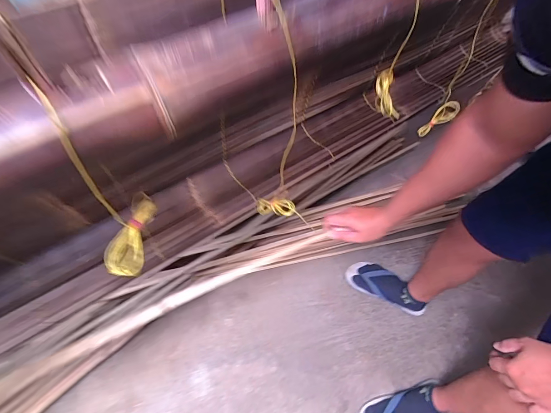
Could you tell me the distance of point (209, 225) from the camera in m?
0.552

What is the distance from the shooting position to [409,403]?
888 mm

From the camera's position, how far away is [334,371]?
3.182 feet

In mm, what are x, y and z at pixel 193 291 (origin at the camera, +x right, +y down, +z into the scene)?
(-156, 161, 603)

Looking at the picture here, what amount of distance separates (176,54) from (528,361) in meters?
0.659

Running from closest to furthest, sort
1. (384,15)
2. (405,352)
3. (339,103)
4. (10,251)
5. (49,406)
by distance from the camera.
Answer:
(384,15), (10,251), (339,103), (49,406), (405,352)

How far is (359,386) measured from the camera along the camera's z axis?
961 mm

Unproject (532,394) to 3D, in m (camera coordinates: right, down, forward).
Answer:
(0.405, 0.296, 0.500)

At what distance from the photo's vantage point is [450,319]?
42.21 inches

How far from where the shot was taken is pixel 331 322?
1.033m

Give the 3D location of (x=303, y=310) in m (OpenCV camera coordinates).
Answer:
(0.093, 0.343, 1.047)

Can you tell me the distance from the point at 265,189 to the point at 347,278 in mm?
642

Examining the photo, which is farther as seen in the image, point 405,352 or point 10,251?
point 405,352

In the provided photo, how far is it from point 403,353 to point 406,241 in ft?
1.277

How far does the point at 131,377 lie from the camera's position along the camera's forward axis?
0.914 metres

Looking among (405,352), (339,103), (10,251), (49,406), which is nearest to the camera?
(10,251)

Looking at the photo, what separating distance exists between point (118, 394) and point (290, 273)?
611 millimetres

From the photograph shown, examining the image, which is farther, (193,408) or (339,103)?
(193,408)

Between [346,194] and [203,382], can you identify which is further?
[346,194]

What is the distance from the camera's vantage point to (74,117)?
23.1 cm

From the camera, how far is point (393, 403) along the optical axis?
90.9 cm

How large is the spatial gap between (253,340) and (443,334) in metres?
0.628

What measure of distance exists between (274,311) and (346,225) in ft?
1.677
